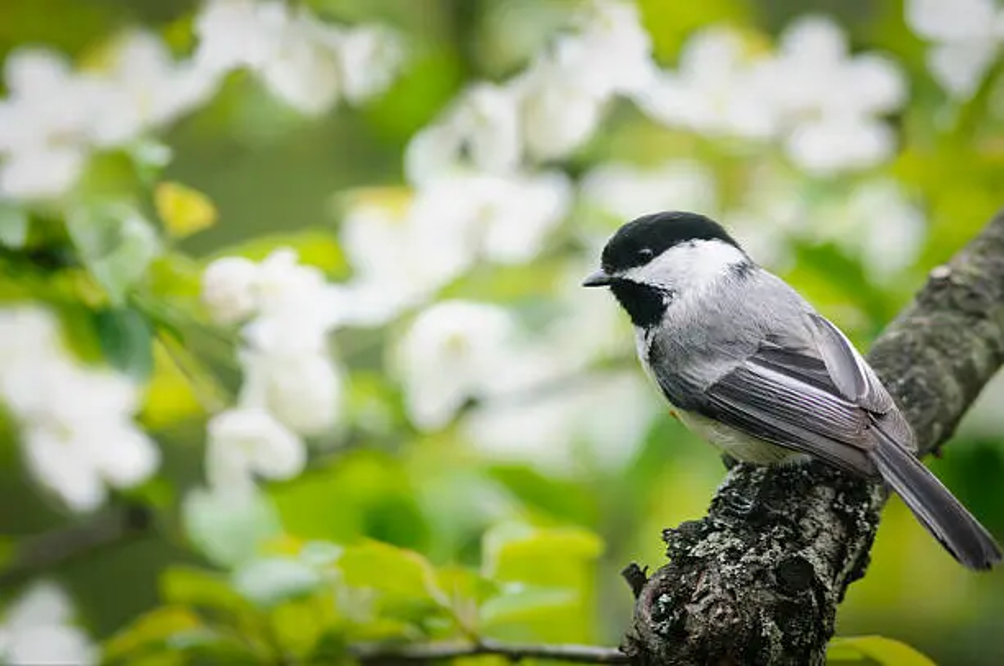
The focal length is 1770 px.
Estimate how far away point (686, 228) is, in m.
0.445
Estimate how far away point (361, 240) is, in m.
0.487
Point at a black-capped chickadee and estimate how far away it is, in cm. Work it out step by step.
Location: (766, 369)
Endpoints: (612, 238), (999, 560)
Span in pixels = √((999 − 612)² + (560 − 238)²) = 503 px
Actual span ≈ 12.2 cm
Distance from the camera = focal length × actual span / span in pixels = 1770 × 12.2 / 503 = 42.9 cm
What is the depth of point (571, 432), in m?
0.531
